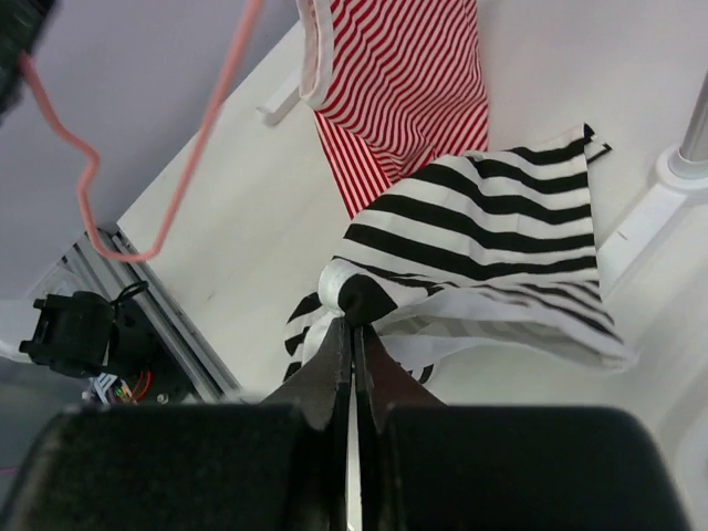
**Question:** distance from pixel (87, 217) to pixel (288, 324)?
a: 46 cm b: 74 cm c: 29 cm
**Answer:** a

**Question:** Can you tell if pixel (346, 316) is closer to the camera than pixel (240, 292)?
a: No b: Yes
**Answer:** b

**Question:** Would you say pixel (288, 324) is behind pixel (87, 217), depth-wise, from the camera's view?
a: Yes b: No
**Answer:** b

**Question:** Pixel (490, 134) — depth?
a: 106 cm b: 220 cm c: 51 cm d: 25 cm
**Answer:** c

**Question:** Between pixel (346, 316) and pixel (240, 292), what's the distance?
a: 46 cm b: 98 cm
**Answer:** a

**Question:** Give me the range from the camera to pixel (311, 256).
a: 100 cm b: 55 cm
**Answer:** b

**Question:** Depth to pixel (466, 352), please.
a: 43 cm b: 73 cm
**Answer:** a

